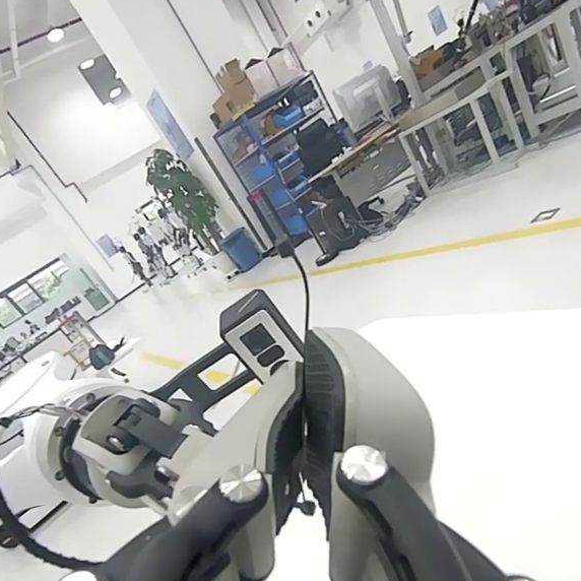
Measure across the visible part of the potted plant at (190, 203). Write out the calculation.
Actual size ~ 125.7 cm
Edge pixels: (149, 156), (220, 238)
Size in the image = sqrt((220 - 149)**2 + (238 - 156)**2) = 108 px
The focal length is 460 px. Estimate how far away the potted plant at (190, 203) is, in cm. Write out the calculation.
Depth = focal length * actual size / size in the image = 460 * 125.7 / 108 = 535.4 cm
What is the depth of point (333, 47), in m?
5.200
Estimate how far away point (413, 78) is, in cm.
402.6
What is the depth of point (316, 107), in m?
4.410
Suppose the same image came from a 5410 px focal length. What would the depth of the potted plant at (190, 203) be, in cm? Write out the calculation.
Depth = focal length * actual size / size in the image = 5410 * 125.7 / 108 = 6296.6 cm
